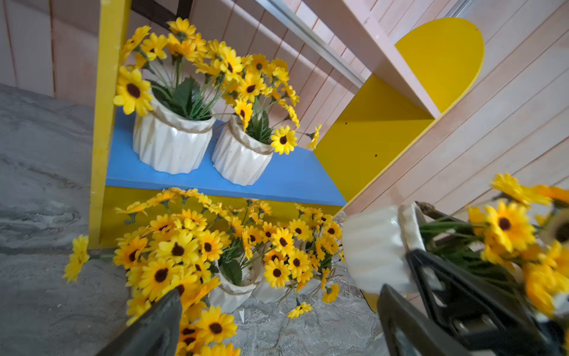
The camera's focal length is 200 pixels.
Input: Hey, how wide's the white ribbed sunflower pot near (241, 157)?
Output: approximately 3.3 in
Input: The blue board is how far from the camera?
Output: approximately 17.6 in
